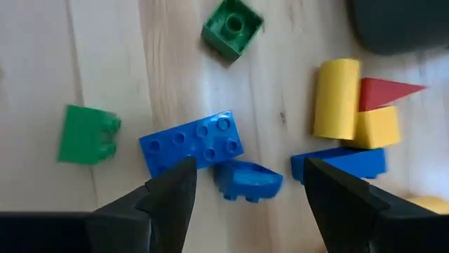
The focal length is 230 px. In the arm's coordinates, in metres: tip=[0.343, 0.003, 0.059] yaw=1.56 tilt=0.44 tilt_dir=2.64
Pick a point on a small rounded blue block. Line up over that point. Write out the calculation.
Small rounded blue block: at (250, 180)
Where the gripper would land: (229, 158)
Gap right in the image ≈ 0.008 m
Gap up in the image ≈ -0.011 m
Image right, in the arm's axes = (cos(yaw), sin(yaw)) = (cos(1.56), sin(1.56)) = (0.011, 1.000)
Image up, in the arm's axes = (-sin(yaw), cos(yaw)) = (-1.000, 0.011)
Move = gap right × image right + gap up × image up = 0.008 × (0.011, 1.000) + (-0.011) × (-1.000, 0.011) = (0.011, 0.008) m
Goal = tip + move = (0.343, 0.003) + (0.011, 0.008) = (0.354, 0.011) m
Distance to move = √(0.011² + 0.008²) = 0.014 m
Lined up to begin with (within 0.02 m)? 0.014 < 0.02, so yes
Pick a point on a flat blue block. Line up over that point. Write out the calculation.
Flat blue block: at (191, 143)
Where the gripper would land: (229, 158)
Gap right in the image ≈ -0.025 m
Gap up in the image ≈ 0.010 m
Image right, in the arm's axes = (cos(yaw), sin(yaw)) = (cos(1.56), sin(1.56)) = (0.011, 1.000)
Image up, in the arm's axes = (-sin(yaw), cos(yaw)) = (-1.000, 0.011)
Move = gap right × image right + gap up × image up = -0.025 × (0.011, 1.000) + 0.010 × (-1.000, 0.011) = (-0.010, -0.025) m
Goal = tip + move = (0.343, 0.003) + (-0.010, -0.025) = (0.333, -0.022) m
Distance to move = √((-0.010)² + (-0.025)²) = 0.027 m
Lined up to begin with (within 0.02 m)? 0.027 ≥ 0.02, so no
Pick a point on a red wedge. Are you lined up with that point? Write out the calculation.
Red wedge: at (386, 91)
Where the gripper would land: (229, 158)
Gap right in the image ≈ 0.118 m
Gap up in the image ≈ 0.048 m
Image right, in the arm's axes = (cos(yaw), sin(yaw)) = (cos(1.56), sin(1.56)) = (0.011, 1.000)
Image up, in the arm's axes = (-sin(yaw), cos(yaw)) = (-1.000, 0.011)
Move = gap right × image right + gap up × image up = 0.118 × (0.011, 1.000) + 0.048 × (-1.000, 0.011) = (-0.047, 0.119) m
Goal = tip + move = (0.343, 0.003) + (-0.047, 0.119) = (0.296, 0.122) m
Distance to move = √((-0.047)² + 0.119²) = 0.128 m
Lined up (within 0.02 m)? 0.128 ≥ 0.02, so no
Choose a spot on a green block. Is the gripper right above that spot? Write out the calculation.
Green block: at (87, 133)
Where the gripper would land: (229, 158)
Gap right in the image ≈ -0.082 m
Gap up in the image ≈ 0.016 m
Image right, in the arm's axes = (cos(yaw), sin(yaw)) = (cos(1.56), sin(1.56)) = (0.011, 1.000)
Image up, in the arm's axes = (-sin(yaw), cos(yaw)) = (-1.000, 0.011)
Move = gap right × image right + gap up × image up = -0.082 × (0.011, 1.000) + 0.016 × (-1.000, 0.011) = (-0.017, -0.082) m
Goal = tip + move = (0.343, 0.003) + (-0.017, -0.082) = (0.326, -0.079) m
Distance to move = √((-0.017)² + (-0.082)²) = 0.084 m
Lined up (within 0.02 m)? 0.084 ≥ 0.02, so no
